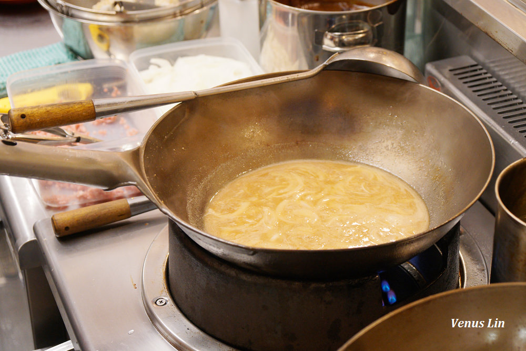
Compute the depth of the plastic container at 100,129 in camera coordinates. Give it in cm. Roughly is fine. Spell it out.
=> One hundred two centimetres
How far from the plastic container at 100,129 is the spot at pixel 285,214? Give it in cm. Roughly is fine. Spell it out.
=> Thirty-three centimetres
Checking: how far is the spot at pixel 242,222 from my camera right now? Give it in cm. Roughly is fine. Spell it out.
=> Seventy-nine centimetres
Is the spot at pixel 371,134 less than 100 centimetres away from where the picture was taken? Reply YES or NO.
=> YES
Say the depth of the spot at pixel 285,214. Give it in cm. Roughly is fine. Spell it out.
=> Seventy-nine centimetres
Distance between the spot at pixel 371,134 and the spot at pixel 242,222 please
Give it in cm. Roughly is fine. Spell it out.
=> Seventeen centimetres
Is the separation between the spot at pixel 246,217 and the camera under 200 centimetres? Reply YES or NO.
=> YES
